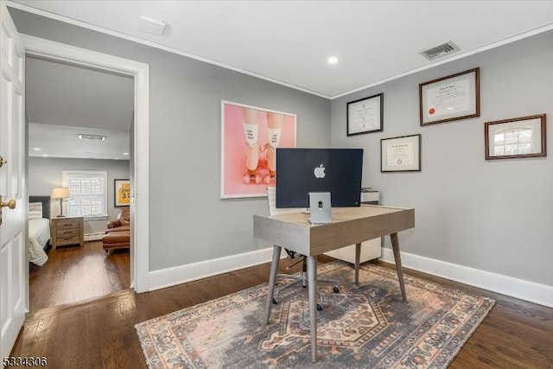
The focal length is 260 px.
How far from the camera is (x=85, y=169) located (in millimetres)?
7090

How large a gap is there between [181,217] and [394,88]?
294 centimetres

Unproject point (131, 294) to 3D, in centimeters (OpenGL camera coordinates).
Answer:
(-133, -101, -236)

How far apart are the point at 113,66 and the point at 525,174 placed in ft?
12.3

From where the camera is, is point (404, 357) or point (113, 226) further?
point (113, 226)

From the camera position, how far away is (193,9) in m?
1.91

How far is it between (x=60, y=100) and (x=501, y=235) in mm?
5143

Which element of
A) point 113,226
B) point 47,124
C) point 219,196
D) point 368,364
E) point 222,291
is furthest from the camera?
point 113,226

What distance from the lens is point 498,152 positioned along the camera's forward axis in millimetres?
2412

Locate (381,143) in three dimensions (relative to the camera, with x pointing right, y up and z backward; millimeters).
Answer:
(1375, 543, -3355)

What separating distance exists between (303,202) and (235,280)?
1.45 m

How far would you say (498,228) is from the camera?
2422 mm

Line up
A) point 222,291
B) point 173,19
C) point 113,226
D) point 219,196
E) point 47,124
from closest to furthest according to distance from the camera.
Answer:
point 173,19 < point 222,291 < point 219,196 < point 47,124 < point 113,226

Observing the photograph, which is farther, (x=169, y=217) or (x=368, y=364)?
(x=169, y=217)

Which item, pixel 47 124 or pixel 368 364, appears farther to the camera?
pixel 47 124

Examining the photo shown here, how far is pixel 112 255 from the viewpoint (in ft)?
15.8

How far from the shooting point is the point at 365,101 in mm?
3504

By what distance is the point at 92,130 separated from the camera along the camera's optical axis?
462 centimetres

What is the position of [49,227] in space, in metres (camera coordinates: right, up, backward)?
(-5.12, -0.98, -5.78)

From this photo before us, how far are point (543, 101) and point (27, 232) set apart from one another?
437cm

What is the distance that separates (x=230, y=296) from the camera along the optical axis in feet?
7.50

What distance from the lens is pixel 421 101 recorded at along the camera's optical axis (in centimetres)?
294

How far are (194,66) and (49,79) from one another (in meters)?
1.57
